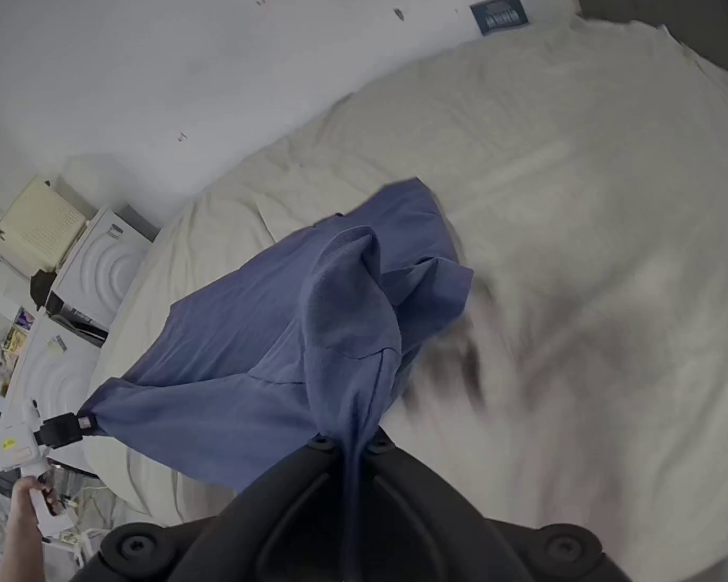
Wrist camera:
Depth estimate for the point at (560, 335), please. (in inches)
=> Maybe 8.5 inches.
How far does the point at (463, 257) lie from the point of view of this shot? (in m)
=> Around 0.303 metres.
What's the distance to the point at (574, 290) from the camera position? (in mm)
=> Somewhere near 225 millimetres.
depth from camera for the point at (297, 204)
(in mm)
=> That's 551 millimetres.
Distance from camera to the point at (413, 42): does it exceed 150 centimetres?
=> no
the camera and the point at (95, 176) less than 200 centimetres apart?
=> yes
